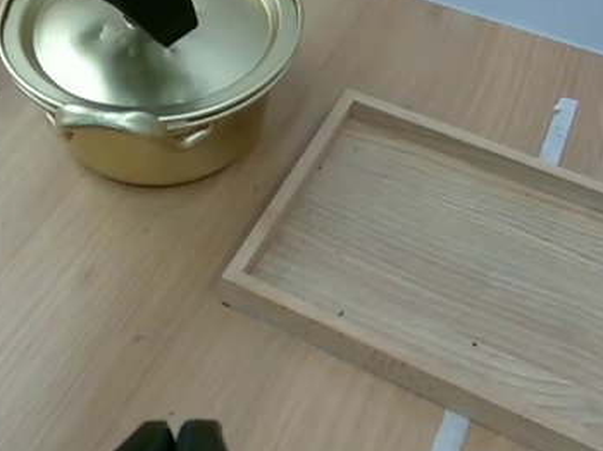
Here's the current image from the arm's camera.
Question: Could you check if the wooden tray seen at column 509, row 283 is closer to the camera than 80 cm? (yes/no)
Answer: Yes

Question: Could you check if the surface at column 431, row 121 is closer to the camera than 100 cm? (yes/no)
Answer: Yes

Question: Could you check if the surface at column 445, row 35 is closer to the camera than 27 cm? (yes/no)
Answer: No

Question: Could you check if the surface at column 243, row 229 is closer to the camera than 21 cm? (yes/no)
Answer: No

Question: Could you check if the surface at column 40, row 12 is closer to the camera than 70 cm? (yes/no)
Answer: Yes

